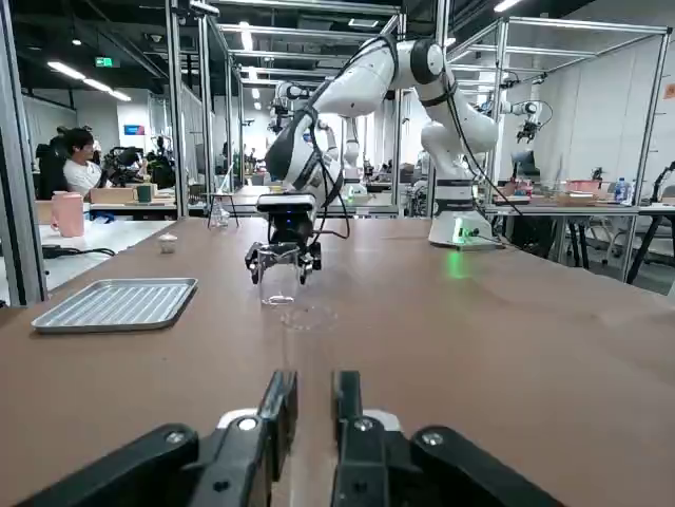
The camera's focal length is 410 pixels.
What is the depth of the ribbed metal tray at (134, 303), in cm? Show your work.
Physical size ~ 20.8 cm
Edges: (54, 308), (187, 301)
Size in the image = sqrt((187 - 54)**2 + (308 - 301)**2) = 133 px
Distance from the camera = focal length * physical size / size in the image = 410 * 20.8 / 133 = 64.1 cm
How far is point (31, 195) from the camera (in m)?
0.663
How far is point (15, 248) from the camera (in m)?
0.659
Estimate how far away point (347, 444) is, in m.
0.101
